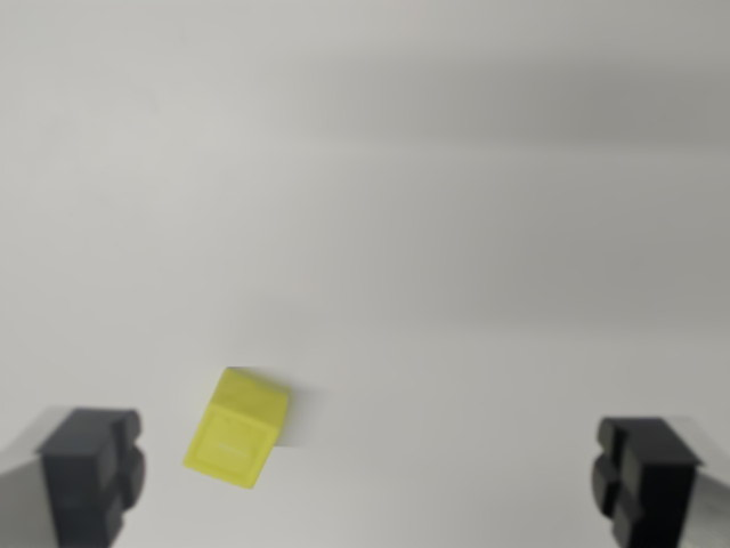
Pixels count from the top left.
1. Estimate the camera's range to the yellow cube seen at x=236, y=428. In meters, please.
0.412 m
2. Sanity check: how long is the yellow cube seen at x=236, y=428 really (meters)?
0.081 m
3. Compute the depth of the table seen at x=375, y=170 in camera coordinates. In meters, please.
0.411 m
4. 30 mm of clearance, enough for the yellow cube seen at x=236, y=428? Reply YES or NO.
NO
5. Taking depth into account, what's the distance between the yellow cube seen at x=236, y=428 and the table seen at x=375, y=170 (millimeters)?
208 mm
